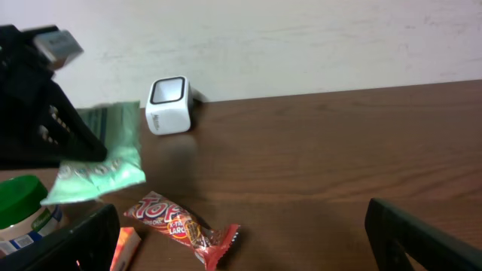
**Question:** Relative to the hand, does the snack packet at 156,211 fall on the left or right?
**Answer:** Left

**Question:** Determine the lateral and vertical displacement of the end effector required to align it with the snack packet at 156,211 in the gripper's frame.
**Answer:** Left: 3.9 inches, down: 5.1 inches

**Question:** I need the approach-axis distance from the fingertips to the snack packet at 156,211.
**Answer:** ~6.0 inches

